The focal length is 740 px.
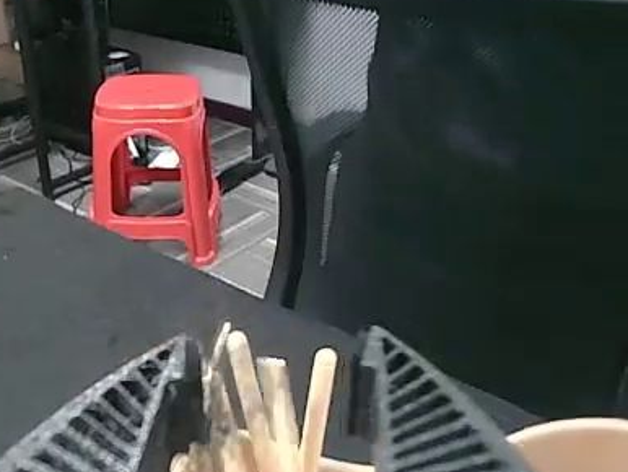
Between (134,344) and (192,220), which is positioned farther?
(192,220)

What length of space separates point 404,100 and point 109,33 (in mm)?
1463

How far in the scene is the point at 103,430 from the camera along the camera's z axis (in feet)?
0.328

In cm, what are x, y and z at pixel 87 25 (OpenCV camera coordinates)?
(-52.0, -48.4, 165.5)

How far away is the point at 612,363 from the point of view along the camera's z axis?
2.158ft

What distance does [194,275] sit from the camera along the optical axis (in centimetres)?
52.4

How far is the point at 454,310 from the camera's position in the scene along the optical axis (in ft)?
2.295

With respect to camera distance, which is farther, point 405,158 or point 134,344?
point 405,158

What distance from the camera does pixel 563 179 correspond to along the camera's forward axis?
1.912 feet

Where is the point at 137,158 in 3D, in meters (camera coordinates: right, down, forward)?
(-0.412, -0.181, 1.697)

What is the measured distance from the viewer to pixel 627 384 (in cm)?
66.3

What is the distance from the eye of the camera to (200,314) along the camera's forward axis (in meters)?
0.489

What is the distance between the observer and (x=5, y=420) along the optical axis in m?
0.403

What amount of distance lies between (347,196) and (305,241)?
3.92 inches

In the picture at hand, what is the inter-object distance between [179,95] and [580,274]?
3.433ft

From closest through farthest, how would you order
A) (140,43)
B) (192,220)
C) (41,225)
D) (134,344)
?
(134,344)
(41,225)
(192,220)
(140,43)

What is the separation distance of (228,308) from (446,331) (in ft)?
0.951
